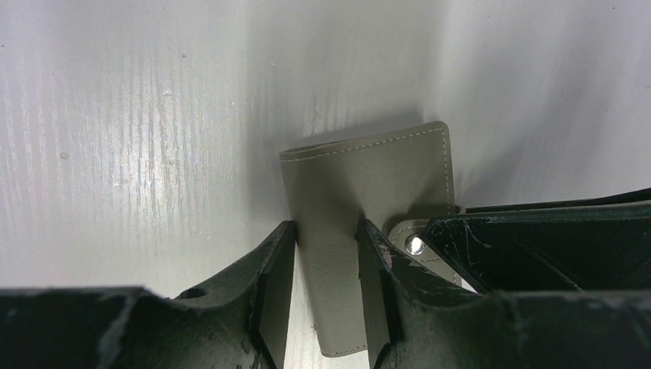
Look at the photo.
Looking at this photo, would you say the spot at [308, 230] is nearer to the camera than the spot at [267, 317]? no
How much distance separates the camera from the spot at [591, 64], in cm? 16.9
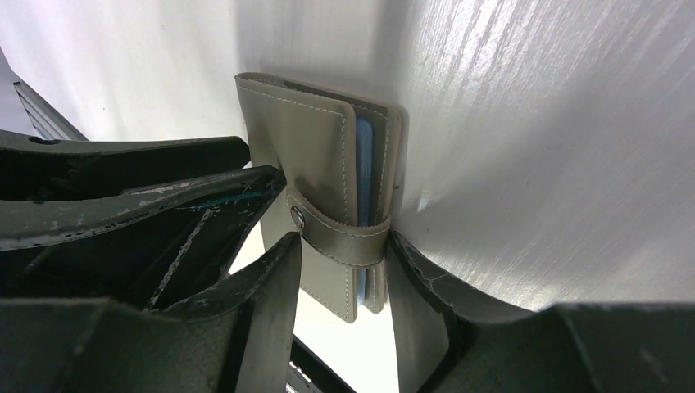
Looking at this photo, would you say the spot at [206, 368] is nearer to the camera than the spot at [520, 210]? yes
How much distance separates the camera from the spot at [63, 83], in cm? 37.4
